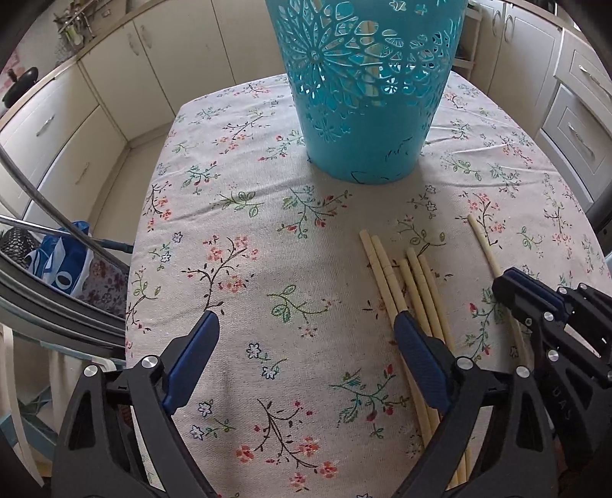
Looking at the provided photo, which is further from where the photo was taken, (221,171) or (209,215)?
(221,171)

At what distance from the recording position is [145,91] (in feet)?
2.587

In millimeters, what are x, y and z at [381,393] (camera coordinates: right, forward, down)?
(41, 103, 77)

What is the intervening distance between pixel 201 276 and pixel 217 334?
49 mm

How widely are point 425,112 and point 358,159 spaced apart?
0.190 feet

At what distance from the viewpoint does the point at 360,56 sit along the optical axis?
82 millimetres

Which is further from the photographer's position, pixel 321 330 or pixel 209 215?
pixel 209 215

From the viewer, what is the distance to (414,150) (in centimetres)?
14.8

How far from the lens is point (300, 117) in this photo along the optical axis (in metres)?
0.155

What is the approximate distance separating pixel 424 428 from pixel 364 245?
0.119 meters

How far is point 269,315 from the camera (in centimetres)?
13.1

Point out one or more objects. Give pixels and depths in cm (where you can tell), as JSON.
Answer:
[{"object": "floral tablecloth", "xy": [248, 230], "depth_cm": 16.2}, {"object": "blue bag", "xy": [61, 261]}, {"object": "teal cut-out basket", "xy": [363, 84], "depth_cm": 9.7}, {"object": "single chopstick", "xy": [484, 245], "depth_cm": 13.7}]

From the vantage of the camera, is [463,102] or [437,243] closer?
[437,243]

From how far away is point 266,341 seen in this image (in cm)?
12.4

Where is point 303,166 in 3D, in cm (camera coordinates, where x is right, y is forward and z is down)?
(-0.1, 18.8, -6.9)

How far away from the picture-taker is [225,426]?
98 millimetres

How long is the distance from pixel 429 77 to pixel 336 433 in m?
0.197

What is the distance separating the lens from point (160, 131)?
41.07 inches
